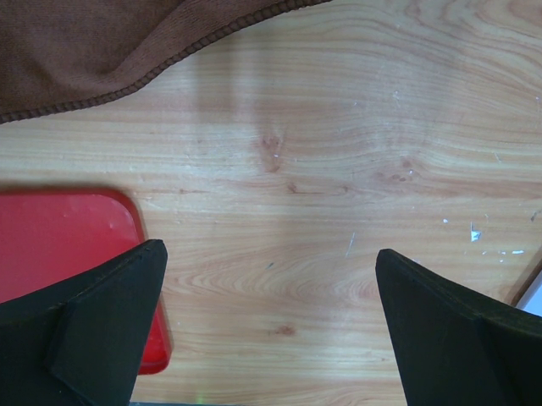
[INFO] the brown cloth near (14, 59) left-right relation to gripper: left
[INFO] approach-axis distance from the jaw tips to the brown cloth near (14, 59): 10.9 cm
